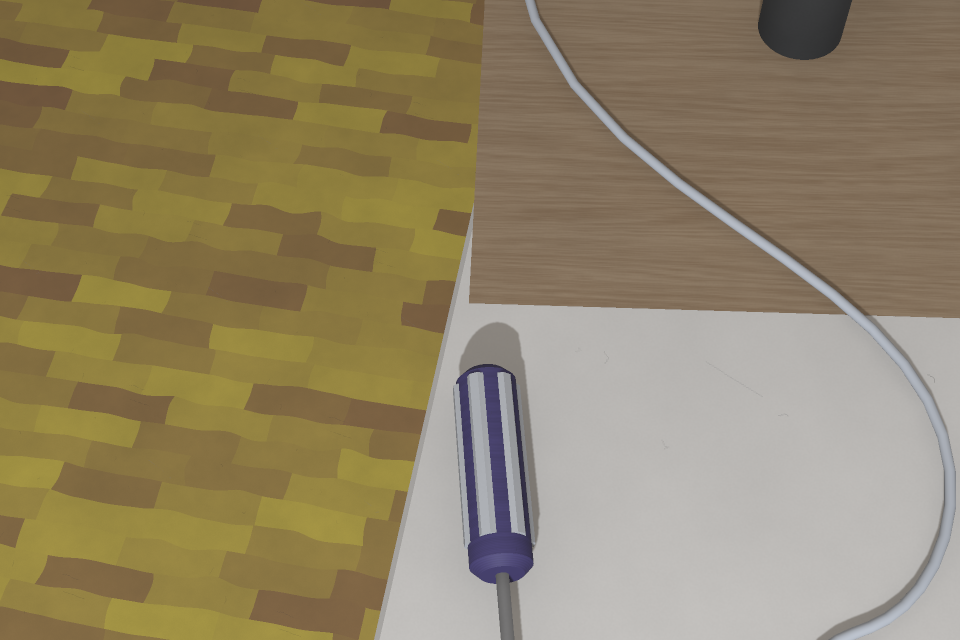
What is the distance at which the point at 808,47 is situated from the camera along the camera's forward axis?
0.580 meters

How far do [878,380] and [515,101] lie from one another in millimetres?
176

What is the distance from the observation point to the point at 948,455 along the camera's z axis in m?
0.491

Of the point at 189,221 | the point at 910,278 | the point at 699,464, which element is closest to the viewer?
the point at 699,464

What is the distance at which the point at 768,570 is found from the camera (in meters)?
0.474

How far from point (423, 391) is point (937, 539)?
88.9cm

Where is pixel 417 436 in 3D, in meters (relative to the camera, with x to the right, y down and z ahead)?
(-0.056, 0.104, 1.318)

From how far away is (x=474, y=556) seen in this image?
45.9 cm

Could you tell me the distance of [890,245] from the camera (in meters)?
0.540

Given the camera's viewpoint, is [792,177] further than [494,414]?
Yes

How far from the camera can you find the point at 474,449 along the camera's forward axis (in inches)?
18.69

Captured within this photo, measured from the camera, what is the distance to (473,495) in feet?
1.537

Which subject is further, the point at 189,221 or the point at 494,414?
the point at 189,221

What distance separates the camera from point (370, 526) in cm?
127.2

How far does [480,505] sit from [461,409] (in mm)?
38

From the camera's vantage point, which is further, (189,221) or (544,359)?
(189,221)

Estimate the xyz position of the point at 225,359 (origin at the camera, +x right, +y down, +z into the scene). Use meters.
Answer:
(-0.234, 0.036, 1.362)

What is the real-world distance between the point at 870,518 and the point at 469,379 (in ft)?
0.455

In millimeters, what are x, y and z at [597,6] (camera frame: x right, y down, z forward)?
(48, -128, 605)

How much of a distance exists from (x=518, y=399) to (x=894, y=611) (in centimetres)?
13.7

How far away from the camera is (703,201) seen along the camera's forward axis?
547mm

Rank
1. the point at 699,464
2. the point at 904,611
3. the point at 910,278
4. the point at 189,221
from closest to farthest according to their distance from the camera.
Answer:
the point at 904,611 → the point at 699,464 → the point at 910,278 → the point at 189,221

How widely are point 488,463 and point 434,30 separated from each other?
3.817 ft
